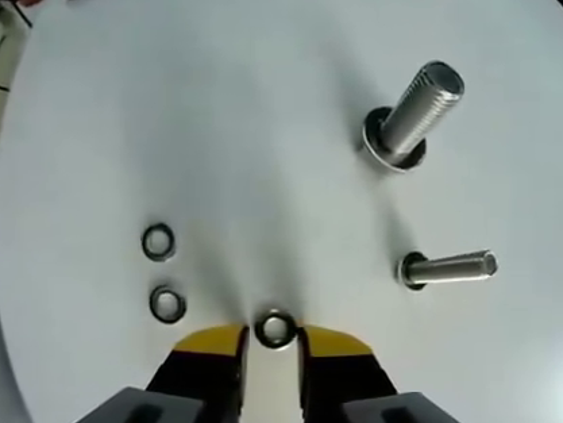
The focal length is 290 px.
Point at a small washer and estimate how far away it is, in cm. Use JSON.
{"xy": [158, 238], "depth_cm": 13.3}
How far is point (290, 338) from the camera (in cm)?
12.0
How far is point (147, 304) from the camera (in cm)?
12.5
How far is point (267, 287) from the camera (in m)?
0.13
